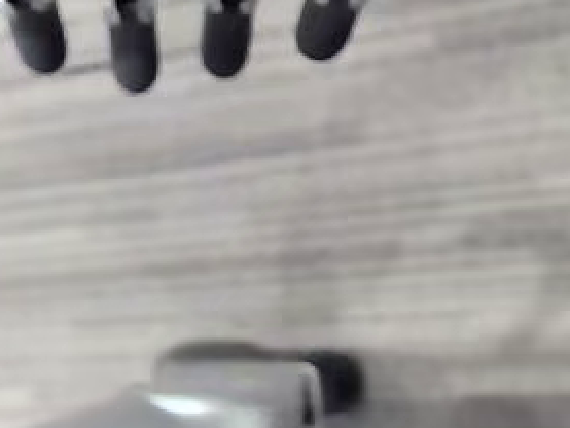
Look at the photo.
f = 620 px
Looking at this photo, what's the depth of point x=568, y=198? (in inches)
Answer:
22.3 inches.
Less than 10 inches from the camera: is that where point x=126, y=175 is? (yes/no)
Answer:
No.
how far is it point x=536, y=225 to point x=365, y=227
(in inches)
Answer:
5.5 inches.
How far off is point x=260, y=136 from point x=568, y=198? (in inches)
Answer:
10.7 inches.
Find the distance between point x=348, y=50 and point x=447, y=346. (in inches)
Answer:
11.2 inches.
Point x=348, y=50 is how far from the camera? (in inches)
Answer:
23.7 inches.
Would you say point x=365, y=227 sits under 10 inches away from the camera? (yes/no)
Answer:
No.
